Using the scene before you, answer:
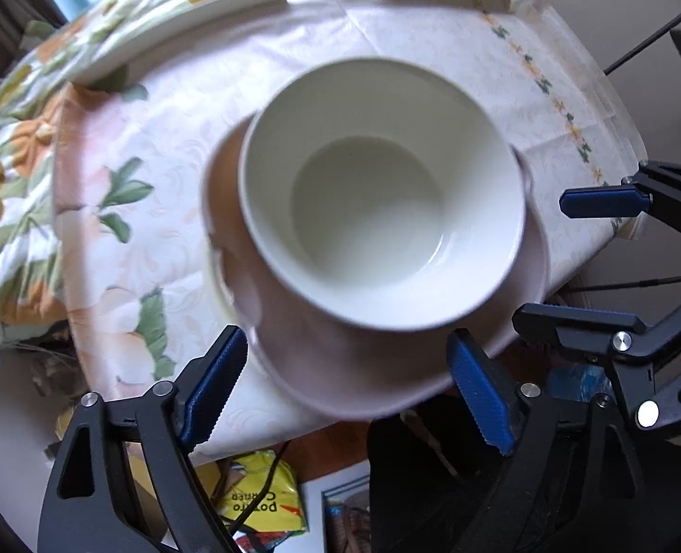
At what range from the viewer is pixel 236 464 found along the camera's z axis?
708 millimetres

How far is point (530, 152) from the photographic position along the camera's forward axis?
0.688 ft

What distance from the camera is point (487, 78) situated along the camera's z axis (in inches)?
8.39

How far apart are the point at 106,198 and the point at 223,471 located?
0.85 m

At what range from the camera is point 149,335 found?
18.7cm

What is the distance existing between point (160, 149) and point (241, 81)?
0.306 feet

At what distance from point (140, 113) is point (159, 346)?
0.711ft

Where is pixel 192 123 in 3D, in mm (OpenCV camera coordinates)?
(-130, -130, 202)

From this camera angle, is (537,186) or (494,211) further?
(537,186)

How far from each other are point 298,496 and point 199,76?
1.00 meters

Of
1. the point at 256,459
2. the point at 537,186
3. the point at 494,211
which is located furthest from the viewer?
the point at 256,459

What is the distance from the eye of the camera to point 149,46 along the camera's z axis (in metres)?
0.18

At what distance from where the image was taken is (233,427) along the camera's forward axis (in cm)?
18.6

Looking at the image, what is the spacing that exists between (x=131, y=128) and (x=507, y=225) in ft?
1.01

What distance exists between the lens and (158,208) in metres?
0.20

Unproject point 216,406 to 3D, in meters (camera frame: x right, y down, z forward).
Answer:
(-0.040, 0.043, 0.082)

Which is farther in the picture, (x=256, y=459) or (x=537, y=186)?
(x=256, y=459)

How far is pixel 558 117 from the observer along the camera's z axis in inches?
8.49

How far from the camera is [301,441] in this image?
80.5cm

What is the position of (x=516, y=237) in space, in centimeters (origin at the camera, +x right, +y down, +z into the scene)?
(7.0, -1.5, 10.0)

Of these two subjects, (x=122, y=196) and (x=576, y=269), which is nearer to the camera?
(x=122, y=196)

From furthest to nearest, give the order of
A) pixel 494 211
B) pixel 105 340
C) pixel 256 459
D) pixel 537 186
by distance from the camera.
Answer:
pixel 256 459 > pixel 537 186 > pixel 105 340 > pixel 494 211

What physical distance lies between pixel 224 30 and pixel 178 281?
25.7 centimetres
